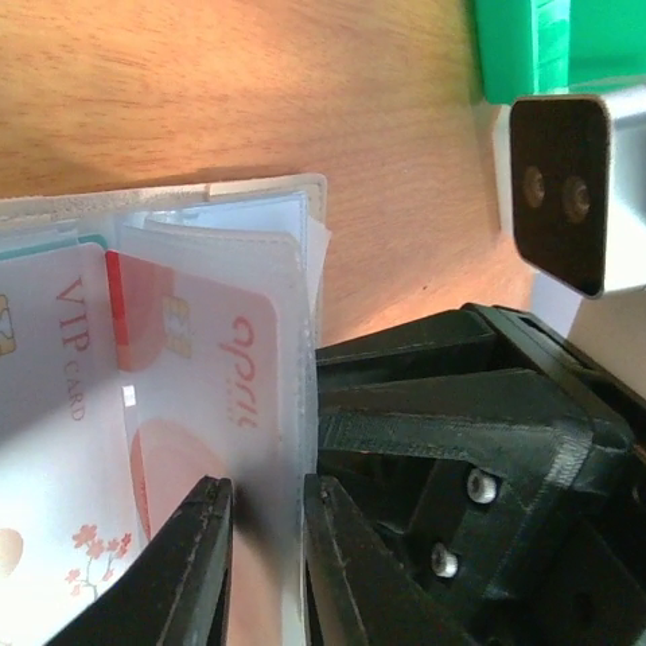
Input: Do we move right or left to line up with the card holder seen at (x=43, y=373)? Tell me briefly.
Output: I'm going with left.
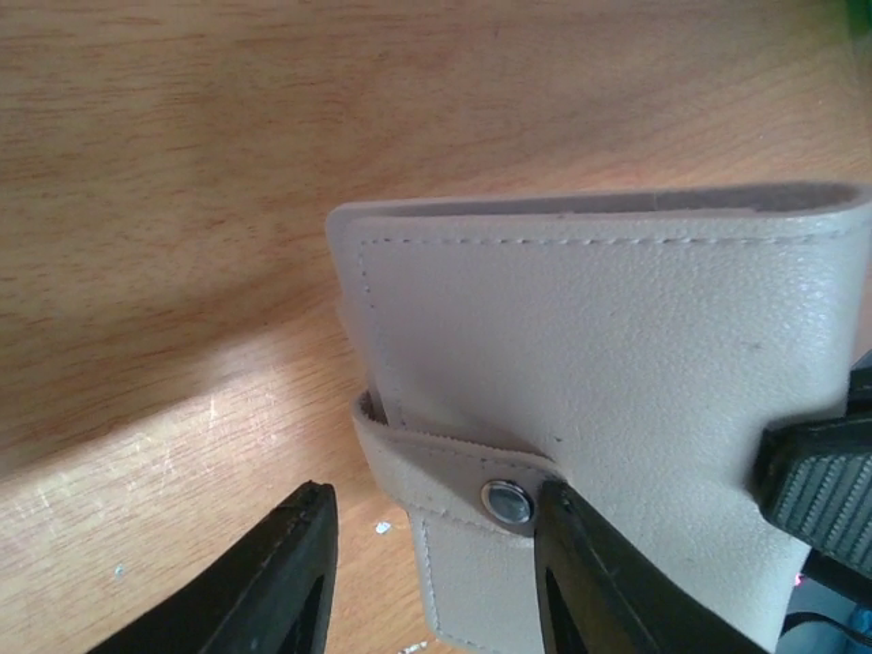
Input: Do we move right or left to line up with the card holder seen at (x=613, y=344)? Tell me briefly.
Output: I'm going with right.
